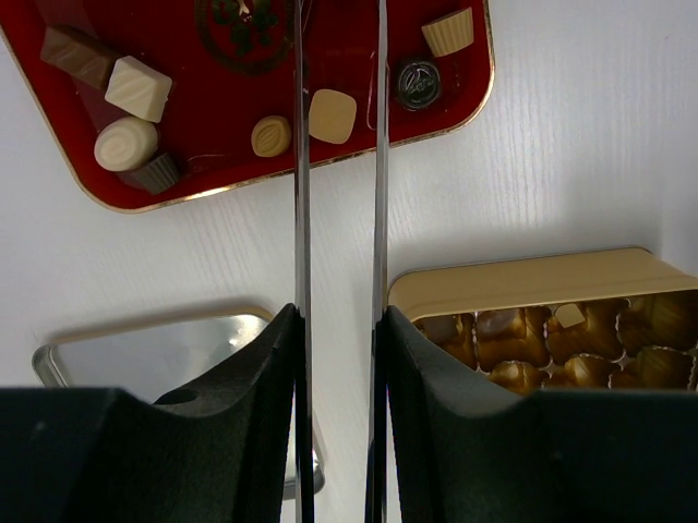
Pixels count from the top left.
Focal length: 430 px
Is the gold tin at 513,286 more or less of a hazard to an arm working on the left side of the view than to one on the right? Less
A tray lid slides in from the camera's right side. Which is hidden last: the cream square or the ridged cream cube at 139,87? The ridged cream cube
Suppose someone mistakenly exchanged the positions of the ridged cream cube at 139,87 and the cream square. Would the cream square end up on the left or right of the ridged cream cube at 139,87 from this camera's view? Left
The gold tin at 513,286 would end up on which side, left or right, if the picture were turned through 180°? Left
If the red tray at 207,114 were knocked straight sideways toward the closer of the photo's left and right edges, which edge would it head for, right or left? Left
